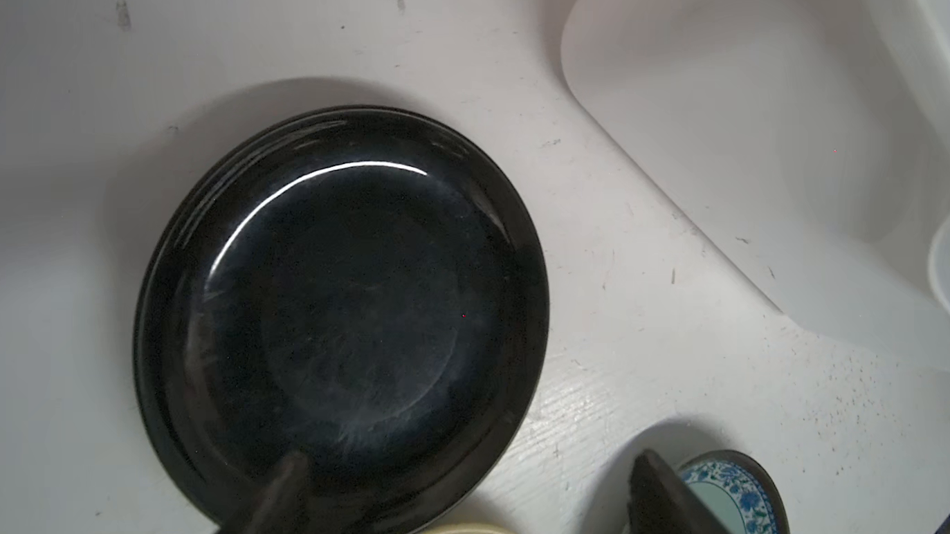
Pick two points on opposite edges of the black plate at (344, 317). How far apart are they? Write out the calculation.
Real span ≈ 15.0 cm
Opposite edges: (151, 262), (533, 390)
Span in pixels = √((533 - 151)² + (390 - 262)²) = 403 px
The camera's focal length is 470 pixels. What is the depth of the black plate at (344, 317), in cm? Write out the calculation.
Depth = focal length × real span / span in pixels = 470 × 15.0 / 403 = 17.5 cm
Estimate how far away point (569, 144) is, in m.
0.235
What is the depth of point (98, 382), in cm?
15.0
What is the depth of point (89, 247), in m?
0.150
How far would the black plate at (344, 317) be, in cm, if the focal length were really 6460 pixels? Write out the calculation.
Depth = focal length × real span / span in pixels = 6460 × 15.0 / 403 = 240.4 cm
